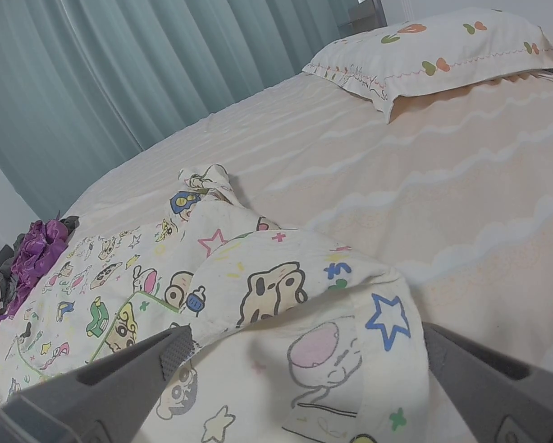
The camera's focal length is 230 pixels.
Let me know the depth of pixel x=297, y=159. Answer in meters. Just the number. 0.278
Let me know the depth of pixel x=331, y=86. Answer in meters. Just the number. 0.494
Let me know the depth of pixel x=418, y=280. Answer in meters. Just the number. 0.112
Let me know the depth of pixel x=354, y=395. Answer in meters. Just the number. 0.084
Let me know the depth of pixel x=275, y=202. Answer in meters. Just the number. 0.230
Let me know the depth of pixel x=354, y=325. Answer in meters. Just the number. 0.108
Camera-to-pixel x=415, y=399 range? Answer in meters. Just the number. 0.069
